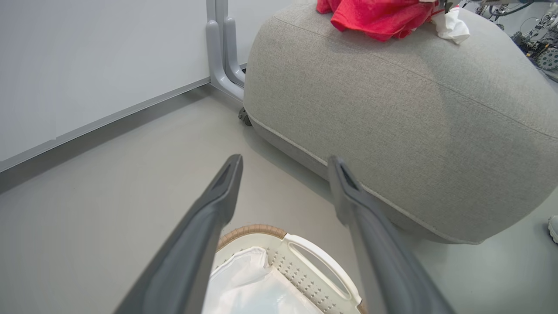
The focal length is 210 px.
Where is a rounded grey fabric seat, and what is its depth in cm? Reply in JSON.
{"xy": [430, 109], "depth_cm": 29.1}
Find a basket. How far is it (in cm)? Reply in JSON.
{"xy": [338, 300], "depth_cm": 26.5}
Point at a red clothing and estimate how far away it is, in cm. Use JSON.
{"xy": [386, 18], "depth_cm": 31.0}
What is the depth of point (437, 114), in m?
0.29
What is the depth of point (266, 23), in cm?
40.4
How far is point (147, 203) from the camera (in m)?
0.43
